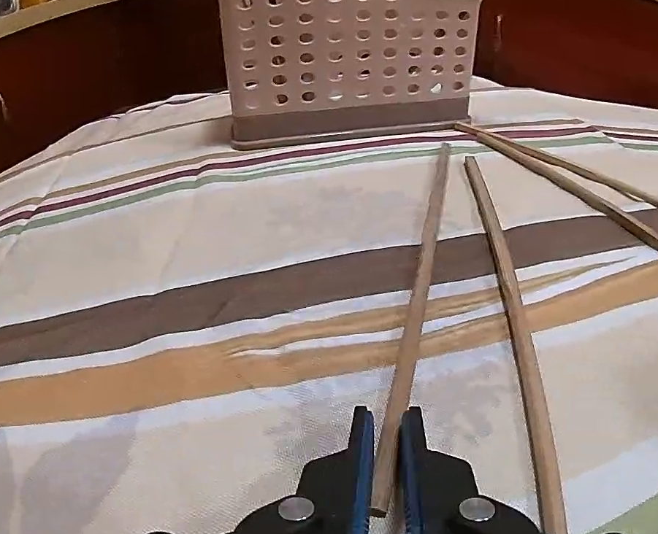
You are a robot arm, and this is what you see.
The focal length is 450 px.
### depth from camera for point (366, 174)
10.4 inches

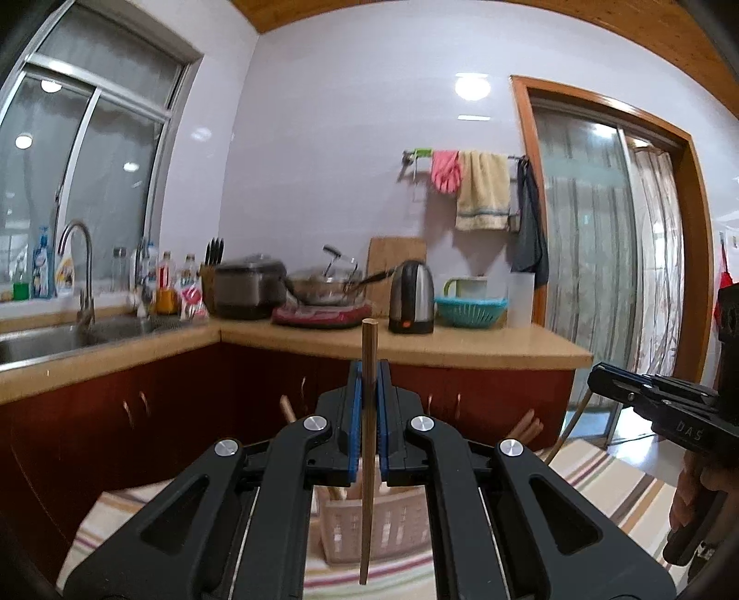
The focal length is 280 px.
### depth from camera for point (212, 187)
55.7 inches

